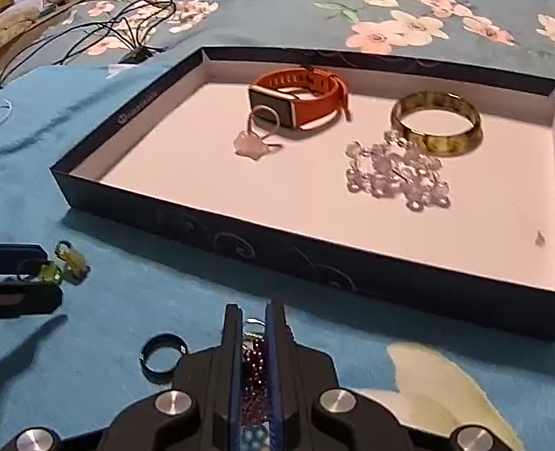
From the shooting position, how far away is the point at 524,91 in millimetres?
266

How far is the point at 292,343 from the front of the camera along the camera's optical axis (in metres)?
0.101

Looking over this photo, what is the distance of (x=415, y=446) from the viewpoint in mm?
73

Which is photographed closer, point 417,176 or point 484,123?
point 417,176

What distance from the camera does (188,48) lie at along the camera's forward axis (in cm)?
60.8

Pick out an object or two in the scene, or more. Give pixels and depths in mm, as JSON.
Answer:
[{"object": "jewelry tray", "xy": [319, 264], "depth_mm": 194}]

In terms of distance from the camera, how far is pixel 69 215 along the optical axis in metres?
0.275

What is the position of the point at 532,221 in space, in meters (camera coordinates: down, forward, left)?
(-0.001, 0.210, -0.137)

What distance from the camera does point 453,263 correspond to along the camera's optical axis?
20.2 cm

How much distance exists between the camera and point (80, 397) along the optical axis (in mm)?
177

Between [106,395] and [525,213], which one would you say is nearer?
[106,395]

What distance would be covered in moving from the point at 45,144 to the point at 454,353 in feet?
1.172

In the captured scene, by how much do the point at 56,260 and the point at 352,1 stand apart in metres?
0.564

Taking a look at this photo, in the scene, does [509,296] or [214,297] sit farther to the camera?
[214,297]

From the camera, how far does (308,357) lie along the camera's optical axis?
0.098 meters

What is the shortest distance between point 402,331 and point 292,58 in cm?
24.3

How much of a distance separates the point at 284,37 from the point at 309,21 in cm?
4.9

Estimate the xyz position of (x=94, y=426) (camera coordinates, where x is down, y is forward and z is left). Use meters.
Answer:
(0.088, 0.166, 0.077)
